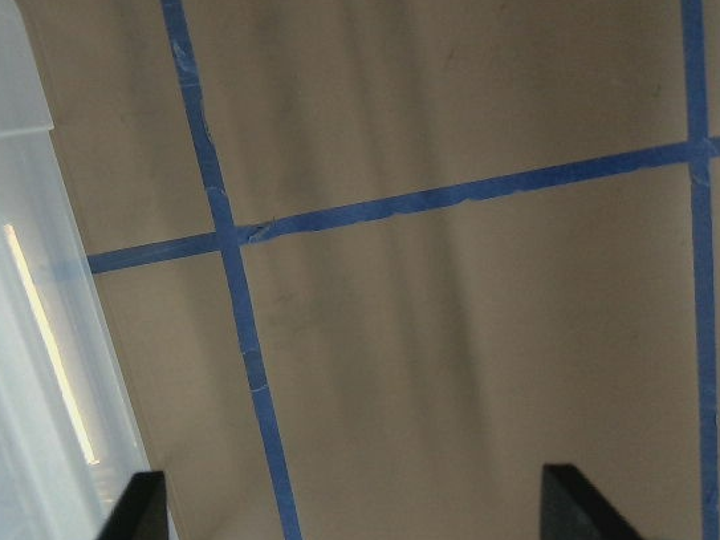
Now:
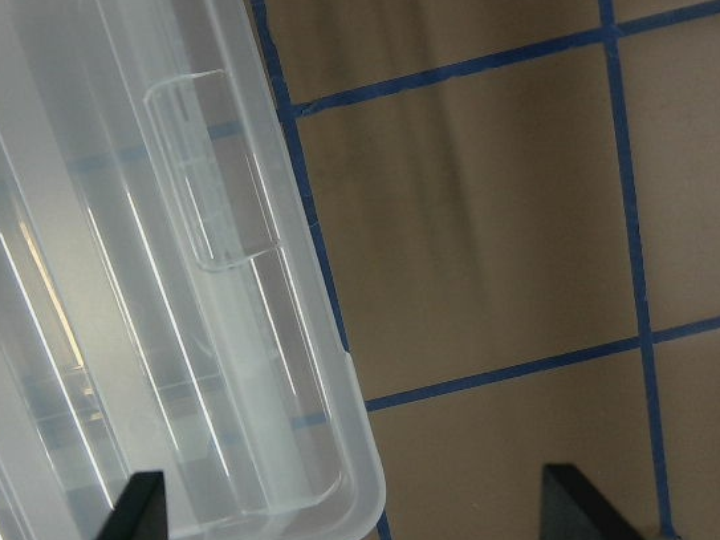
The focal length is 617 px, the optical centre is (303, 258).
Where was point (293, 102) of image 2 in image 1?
[237, 224]
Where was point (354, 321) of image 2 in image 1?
[313, 513]
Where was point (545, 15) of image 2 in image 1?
[608, 120]
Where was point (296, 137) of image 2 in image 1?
[240, 270]
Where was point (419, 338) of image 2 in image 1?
[400, 539]
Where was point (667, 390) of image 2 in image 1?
out of view
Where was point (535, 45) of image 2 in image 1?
[589, 162]
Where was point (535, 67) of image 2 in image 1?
[587, 192]
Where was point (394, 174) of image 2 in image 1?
[376, 327]
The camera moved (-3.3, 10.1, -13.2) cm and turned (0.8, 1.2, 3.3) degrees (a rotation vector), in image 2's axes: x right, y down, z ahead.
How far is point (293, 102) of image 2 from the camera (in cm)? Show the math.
Same point in image 1: (237, 224)
Lens distortion: small
Without the rotation = (237, 224) rotated by (-0.8, -1.2, -3.3) degrees = (222, 237)
Parallax in y = 237 − 102 = 135 px
Pixels from centre = 237 − 258 = -21 px
Depth = (focal length × move down − pixels from centre × move ahead) ÷ parallax = (617 × 10.1 − (-21) × (-13.2)) ÷ 135 = (6231.7 − 277.2) ÷ 135 = 5954.5 ÷ 135 = 44.1 cm
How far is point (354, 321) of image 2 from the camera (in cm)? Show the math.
Same point in image 1: (313, 513)
Lens distortion: small
Without the rotation = (313, 513) rotated by (-0.8, -1.2, -3.3) degrees = (315, 522)
Parallax in y = 522 − 321 = 201 px
Pixels from centre = 522 − 258 = 264 px
Depth = (focal length × move down − pixels from centre × move ahead) ÷ parallax = (617 × 10.1 − 264 × (-13.2)) ÷ 201 = (6231.7 − (-3484.8)) ÷ 201 = 9716.5 ÷ 201 = 48.3 cm
